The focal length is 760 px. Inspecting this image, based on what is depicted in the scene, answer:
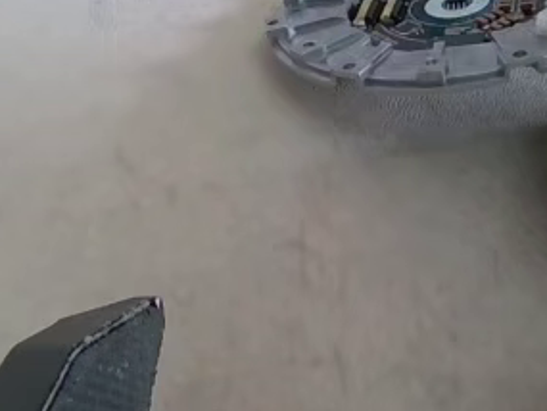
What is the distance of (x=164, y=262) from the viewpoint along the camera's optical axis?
0.479ft

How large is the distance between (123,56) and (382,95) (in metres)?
0.073

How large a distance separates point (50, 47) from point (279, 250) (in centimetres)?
9.9

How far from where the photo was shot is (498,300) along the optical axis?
12.8 cm

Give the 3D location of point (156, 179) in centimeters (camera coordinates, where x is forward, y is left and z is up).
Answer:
(16.3, 2.4, 0.5)

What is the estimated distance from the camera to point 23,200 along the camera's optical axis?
16.4 cm

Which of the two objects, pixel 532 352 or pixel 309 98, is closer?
pixel 532 352

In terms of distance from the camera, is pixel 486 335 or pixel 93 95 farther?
pixel 93 95

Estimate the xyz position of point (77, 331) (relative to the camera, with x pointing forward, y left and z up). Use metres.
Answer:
(0.084, 0.021, -0.014)

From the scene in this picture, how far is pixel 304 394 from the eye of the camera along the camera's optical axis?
120mm

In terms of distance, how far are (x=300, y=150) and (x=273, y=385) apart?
0.058 m

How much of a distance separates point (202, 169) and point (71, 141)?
34 millimetres

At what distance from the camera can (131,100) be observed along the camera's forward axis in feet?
0.602

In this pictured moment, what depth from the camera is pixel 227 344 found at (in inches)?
5.11

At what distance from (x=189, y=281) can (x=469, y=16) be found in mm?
85

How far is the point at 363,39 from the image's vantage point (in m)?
0.167

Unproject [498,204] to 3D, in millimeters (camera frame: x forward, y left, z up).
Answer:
(144, -44, 0)

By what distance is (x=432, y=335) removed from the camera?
12.5 centimetres

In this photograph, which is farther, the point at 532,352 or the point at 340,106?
the point at 340,106

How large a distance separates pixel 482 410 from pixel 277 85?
0.094 meters

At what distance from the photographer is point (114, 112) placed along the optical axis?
0.595 ft
